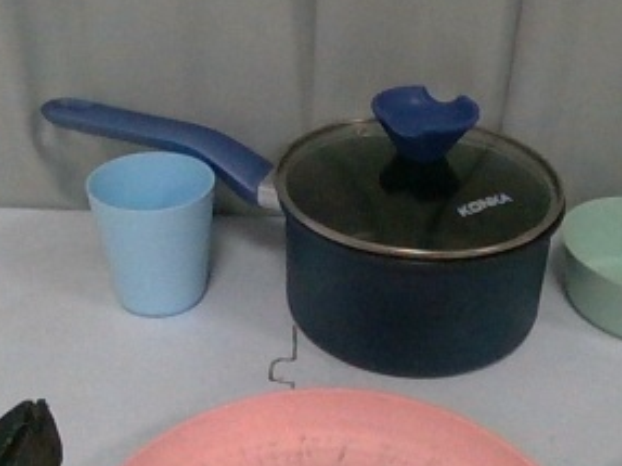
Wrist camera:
1. Checking: how far is the point at (534, 391) from my camera right now? Roughly is fine. Answer in a sentence.
It's about 50 centimetres away.
2. Which one is more distant from the lens: the point at (371, 404) or the point at (300, 343)? Answer in a sentence.
That would be the point at (300, 343).
3. Q: distance between the point at (300, 343) and the point at (5, 272)? Roughly is fine. Tell me briefly.
Around 21 centimetres.
4. From the camera, how far is the point at (365, 367)? Roughly is fine. Tell me briefly.
Roughly 51 centimetres.
5. Of the two, the point at (5, 272) and the point at (393, 131), which one is farther back? Answer in a sentence.
My answer is the point at (5, 272).
6. What's the z-distance of the point at (538, 239) from the camera? Roughly is fine. Answer in a sentence.
I'd estimate 47 centimetres.
